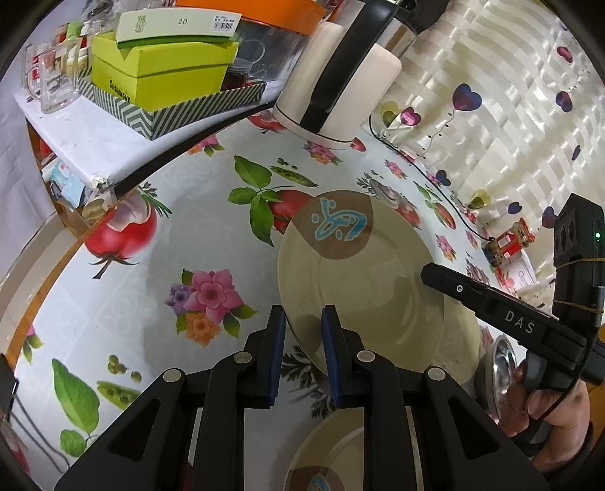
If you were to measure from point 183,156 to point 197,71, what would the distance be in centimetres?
13.6

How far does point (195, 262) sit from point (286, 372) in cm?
10.0

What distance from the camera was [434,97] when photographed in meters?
0.354

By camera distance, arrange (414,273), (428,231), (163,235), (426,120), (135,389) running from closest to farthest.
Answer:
(135,389) → (163,235) → (414,273) → (428,231) → (426,120)

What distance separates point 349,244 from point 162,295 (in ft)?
0.446

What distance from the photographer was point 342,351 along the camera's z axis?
0.271 feet

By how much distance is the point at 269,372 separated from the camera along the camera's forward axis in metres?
0.073

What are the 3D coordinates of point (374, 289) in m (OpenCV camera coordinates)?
(0.054, 0.026, 0.162)

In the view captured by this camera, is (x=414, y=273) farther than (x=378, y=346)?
Yes

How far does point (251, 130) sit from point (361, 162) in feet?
0.586

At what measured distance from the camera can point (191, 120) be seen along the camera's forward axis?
231mm

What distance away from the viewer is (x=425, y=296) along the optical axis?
172 mm

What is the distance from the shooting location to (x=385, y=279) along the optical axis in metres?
0.169

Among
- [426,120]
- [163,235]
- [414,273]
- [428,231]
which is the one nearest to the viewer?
[163,235]

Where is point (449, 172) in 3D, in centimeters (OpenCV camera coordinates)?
(36.3, -19.9, 45.8)

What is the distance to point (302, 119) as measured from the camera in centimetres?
28.5

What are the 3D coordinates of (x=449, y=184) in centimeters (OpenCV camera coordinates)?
(37.5, -17.5, 48.4)

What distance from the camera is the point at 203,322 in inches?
5.42

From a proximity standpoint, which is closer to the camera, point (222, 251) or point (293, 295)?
point (293, 295)

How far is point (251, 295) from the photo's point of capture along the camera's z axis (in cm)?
16.2

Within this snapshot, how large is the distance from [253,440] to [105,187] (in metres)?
0.239

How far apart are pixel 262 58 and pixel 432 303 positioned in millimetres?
483
